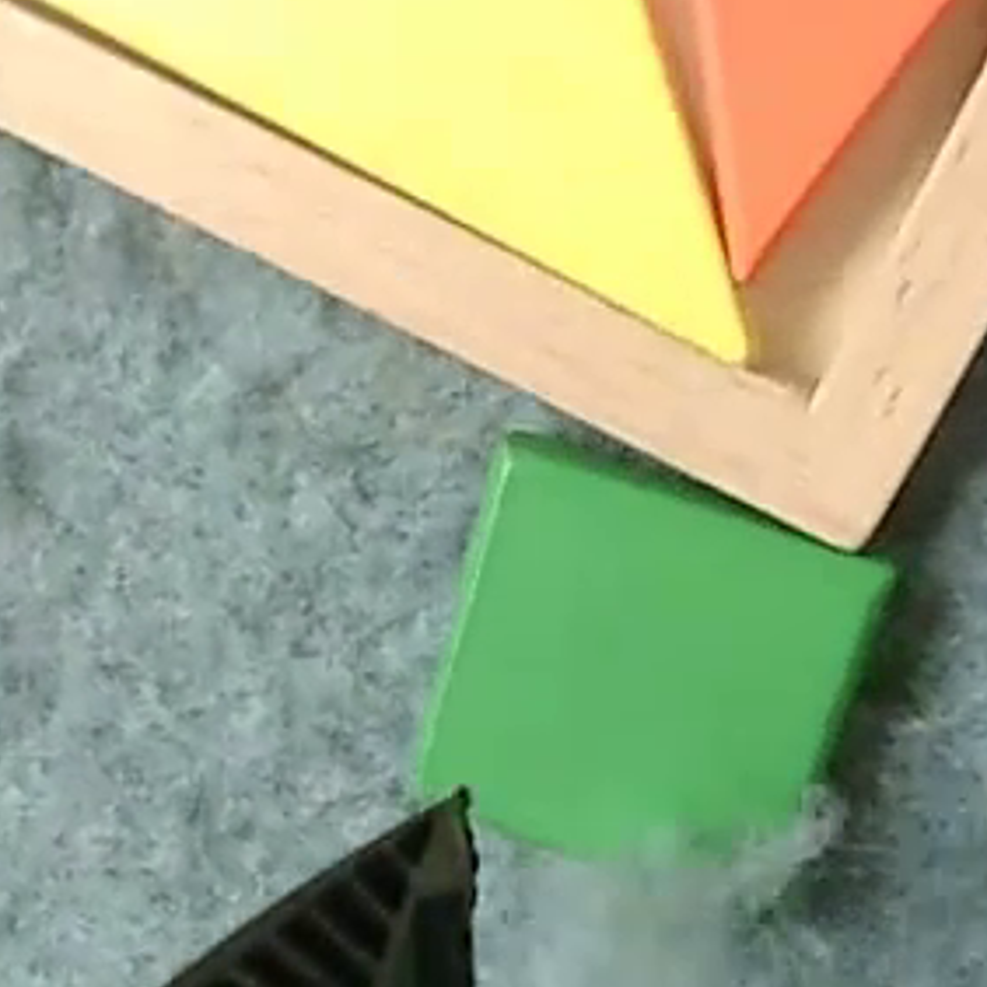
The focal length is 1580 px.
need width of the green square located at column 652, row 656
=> Approximately 3.4 cm.
